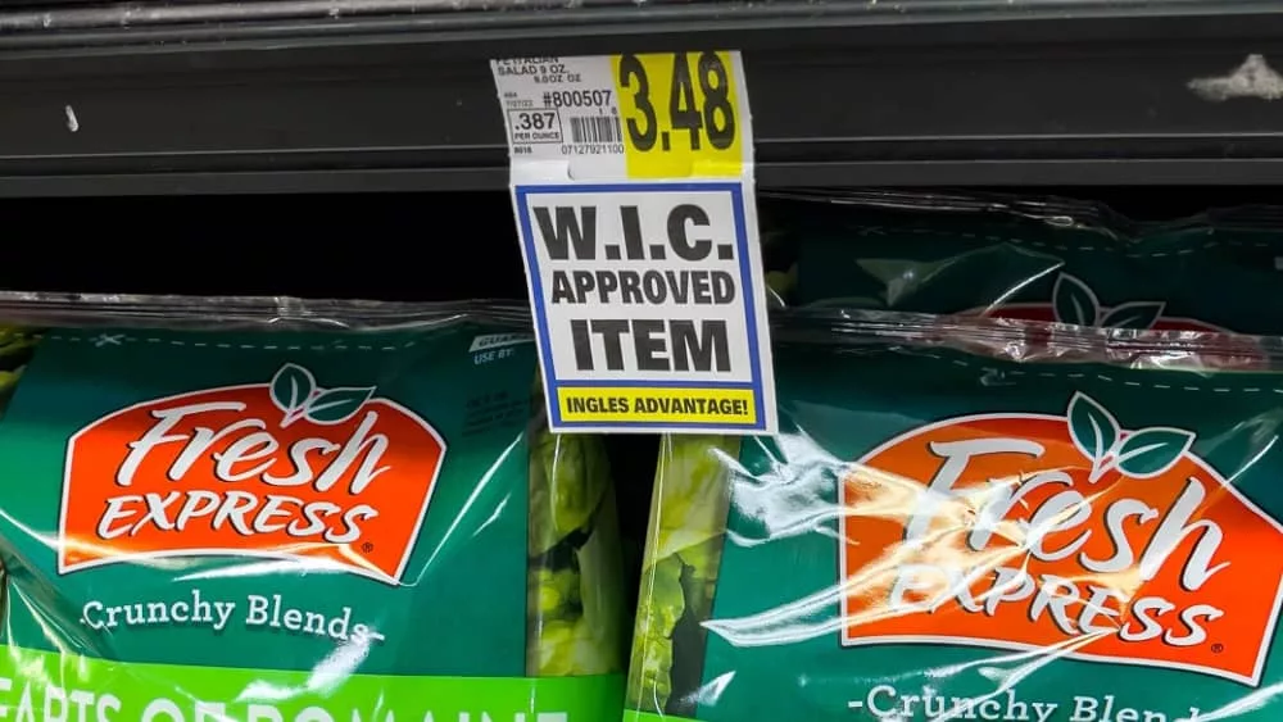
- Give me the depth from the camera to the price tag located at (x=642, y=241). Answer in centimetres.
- About 42.8 centimeters
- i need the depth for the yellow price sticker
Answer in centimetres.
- About 40.1 centimeters
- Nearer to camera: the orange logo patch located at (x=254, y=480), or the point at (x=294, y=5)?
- The point at (x=294, y=5)
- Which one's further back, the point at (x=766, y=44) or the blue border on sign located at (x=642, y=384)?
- The blue border on sign located at (x=642, y=384)
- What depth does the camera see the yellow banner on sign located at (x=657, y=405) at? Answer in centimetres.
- About 45.4 centimeters
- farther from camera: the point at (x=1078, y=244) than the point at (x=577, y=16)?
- Yep
